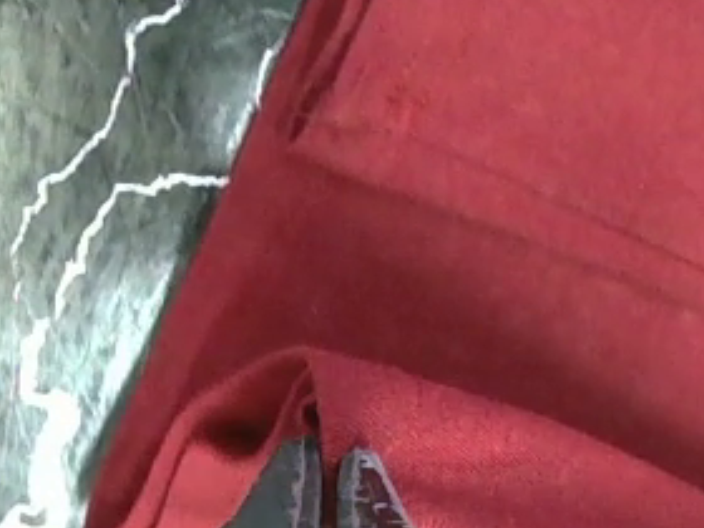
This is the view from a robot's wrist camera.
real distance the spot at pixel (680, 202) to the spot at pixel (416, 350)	6.7 centimetres
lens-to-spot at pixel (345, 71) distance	19.5 centimetres
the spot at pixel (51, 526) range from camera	21.6 centimetres
